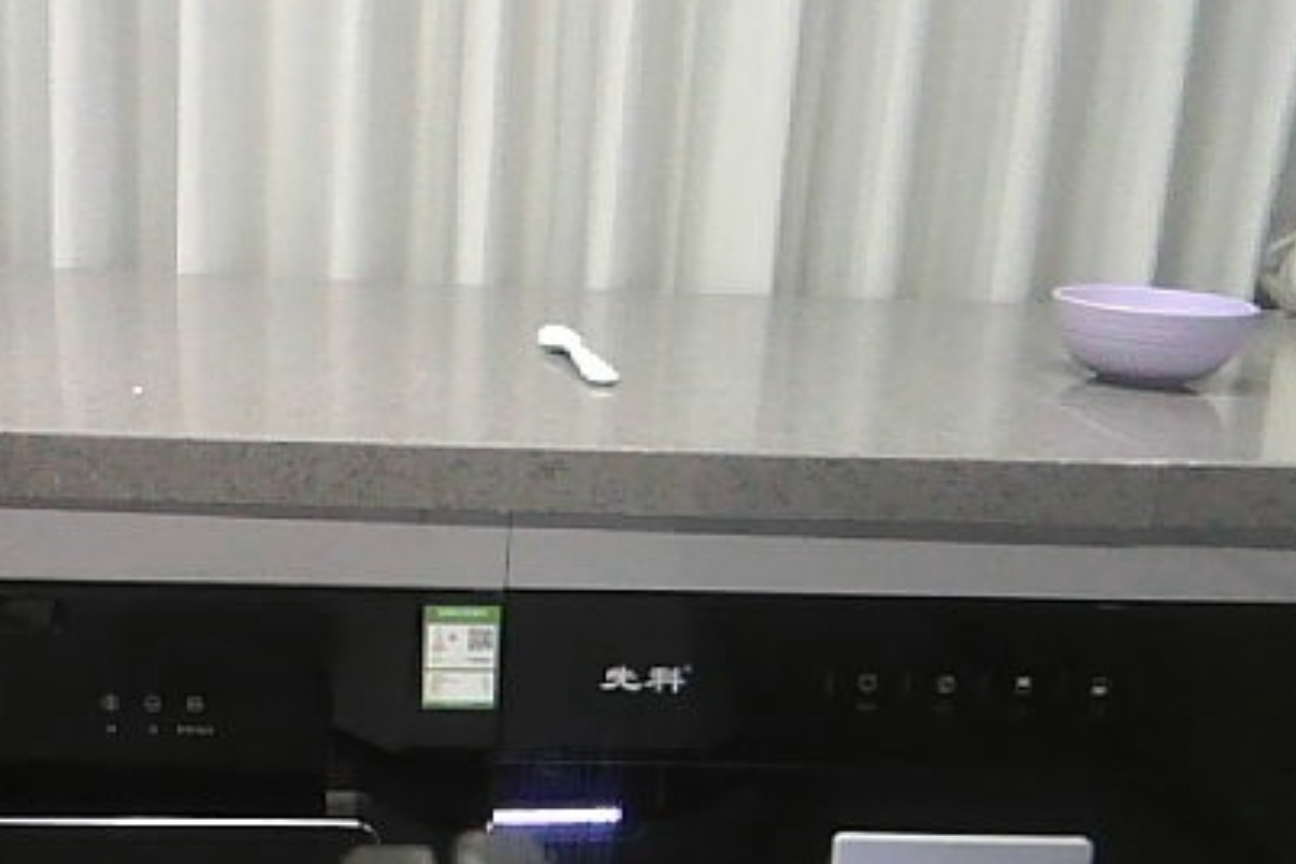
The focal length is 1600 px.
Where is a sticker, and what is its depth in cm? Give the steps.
Location: (462, 630)
Endpoints: (462, 604), (462, 707)
Span in pixels = 707 - 604 = 103 px
True span ≈ 6.3 cm
Distance from the camera = focal length × true span / span in pixels = 1600 × 6.3 / 103 = 97.9 cm
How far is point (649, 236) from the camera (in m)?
1.53
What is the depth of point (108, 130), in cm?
147.6
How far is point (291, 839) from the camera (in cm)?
95.0
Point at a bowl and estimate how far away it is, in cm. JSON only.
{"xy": [1146, 336], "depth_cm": 108.7}
